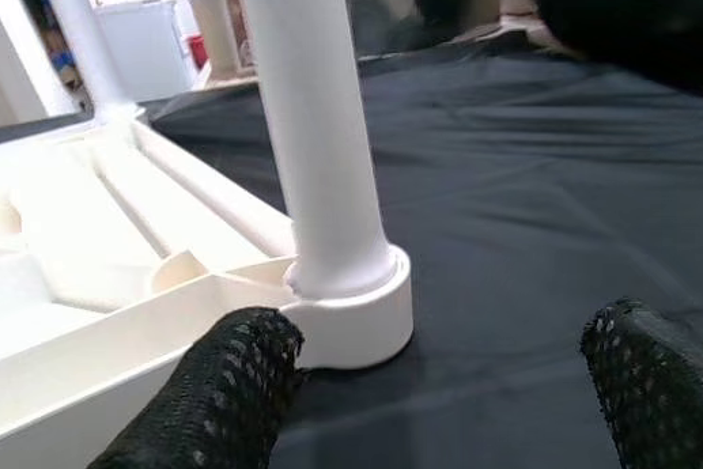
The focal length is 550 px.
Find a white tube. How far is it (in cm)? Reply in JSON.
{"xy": [299, 34], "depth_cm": 17.0}
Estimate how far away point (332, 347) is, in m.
0.224
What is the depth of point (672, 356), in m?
0.074
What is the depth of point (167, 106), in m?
0.786
